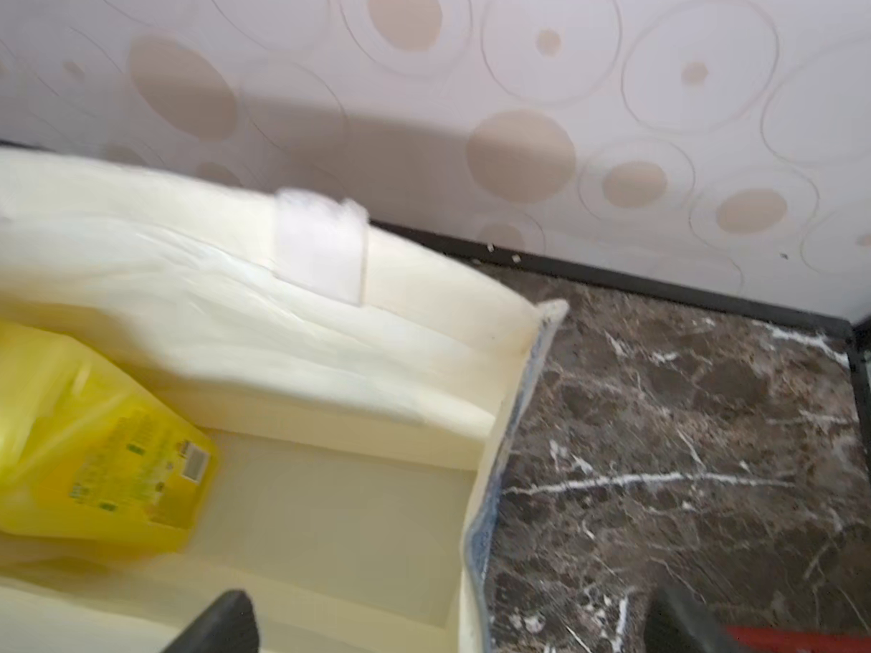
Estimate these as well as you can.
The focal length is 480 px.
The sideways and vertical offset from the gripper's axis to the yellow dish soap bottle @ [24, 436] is 0.20 m to the left and 0.05 m down.
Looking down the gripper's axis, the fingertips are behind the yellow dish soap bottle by 0.11 m.
